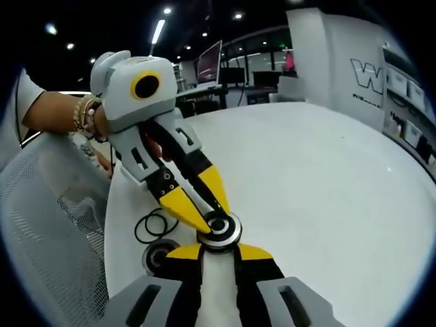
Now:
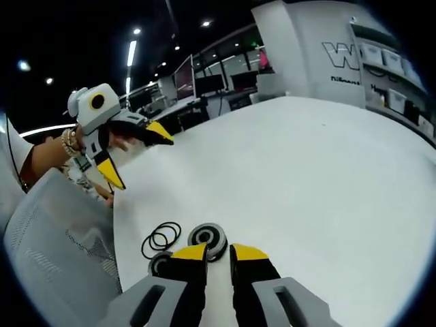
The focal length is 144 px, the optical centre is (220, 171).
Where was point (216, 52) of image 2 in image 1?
[244, 45]
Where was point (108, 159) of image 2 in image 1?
moved
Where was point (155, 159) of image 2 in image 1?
hidden
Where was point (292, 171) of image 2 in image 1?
[310, 176]
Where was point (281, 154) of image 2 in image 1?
[300, 157]
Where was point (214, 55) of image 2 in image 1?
[240, 48]
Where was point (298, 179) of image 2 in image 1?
[316, 186]
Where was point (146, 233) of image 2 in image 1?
[143, 212]
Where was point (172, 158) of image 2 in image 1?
hidden
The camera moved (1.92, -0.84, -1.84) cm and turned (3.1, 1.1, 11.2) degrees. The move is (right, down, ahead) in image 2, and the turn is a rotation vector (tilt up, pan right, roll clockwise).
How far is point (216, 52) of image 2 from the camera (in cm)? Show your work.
In image 1: (244, 45)
Lens distortion: too large to triangulate
Depth by eye ≈ 273.2 cm
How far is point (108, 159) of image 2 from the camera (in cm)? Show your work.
In image 1: it moved, so can't triangulate
Depth by eye ≈ 13.7 cm
